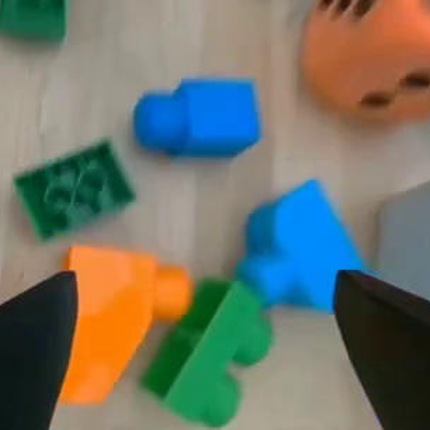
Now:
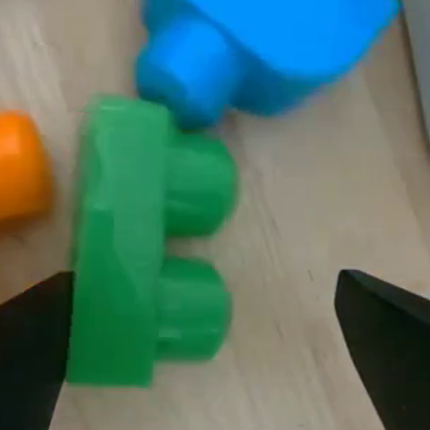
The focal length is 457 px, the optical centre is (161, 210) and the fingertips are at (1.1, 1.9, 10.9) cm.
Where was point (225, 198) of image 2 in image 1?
[266, 350]
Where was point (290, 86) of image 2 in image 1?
[308, 300]
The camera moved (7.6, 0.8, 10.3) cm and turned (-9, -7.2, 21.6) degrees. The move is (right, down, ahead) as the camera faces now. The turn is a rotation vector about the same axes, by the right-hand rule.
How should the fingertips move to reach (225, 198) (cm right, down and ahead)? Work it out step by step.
Match in image 1: (266, 350)
Lens distortion: small
Corrected for the turn = (266, 350) rotated by (9, 7.2, -21.6) degrees = (356, 221)
Shift in x = 356 - 225 = 131 px
Pixels from centre = 356 - 161 = 195 px
Depth = (focal length * move right - pixels from centre * move ahead) / shift = (457 * 7.6 - 195 * 10.3) / 131 = (3473.2 - 2008.5) / 131 = 1464.7 / 131 = 11.2 cm
Right of the camera = (x - centre x) * depth / focal length = (225 - 161) * 11.2 / 457 = 1.6 cm
Down from the camera = (y - centre y) * depth / focal length = (198 - 210) * 11.2 / 457 = -0.3 cm
Offset = (right, down, depth) - fingertips = (1.6, -0.3, 11.2) - (1.1, 1.9, 10.9) = (0.5, -2.2, 0.3) cm
If I closed now, would that point be between the fingertips? no
